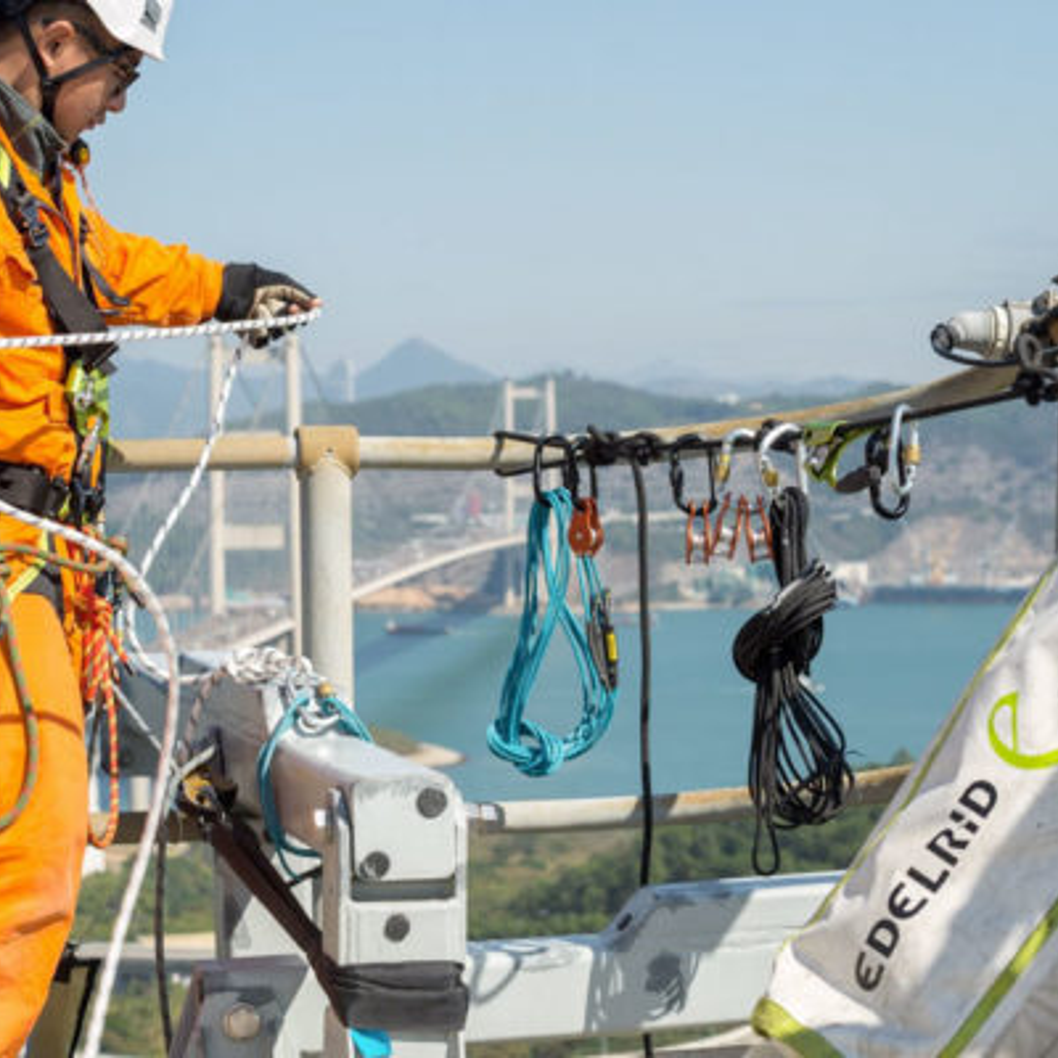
Query: Estimate the distance from the camera to the rope loop located at x=538, y=638. No need to be exact.
Result: 4.6 m
Query: From the camera, how far is the safety harness? No need to be exact.
Result: 4.0 m
Query: what's the real distance the safety harness located at x=33, y=231 to the black coiled cord located at x=786, y=691
No need to be exact.
Result: 1.4 m
Query: what depth is pixel x=800, y=760 at
No need to be exact.
Result: 4.3 m
Query: Can you see whether pixel x=985, y=842 or the black coiled cord is farther from the camera?
Result: the black coiled cord
